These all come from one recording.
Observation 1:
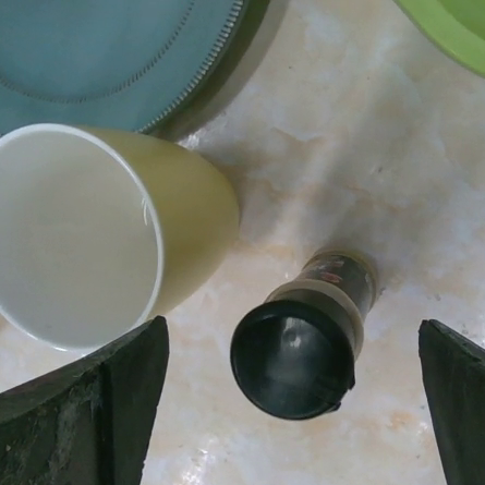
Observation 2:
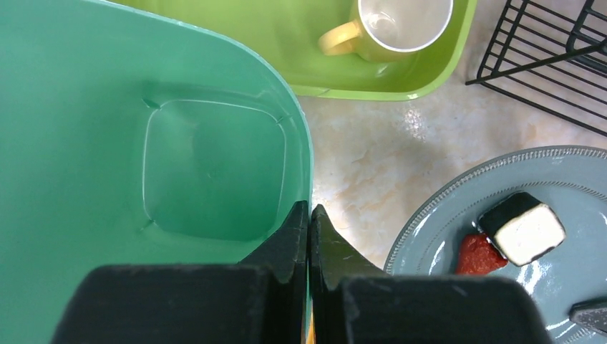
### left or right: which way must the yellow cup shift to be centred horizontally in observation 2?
Left

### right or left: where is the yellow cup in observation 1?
Left

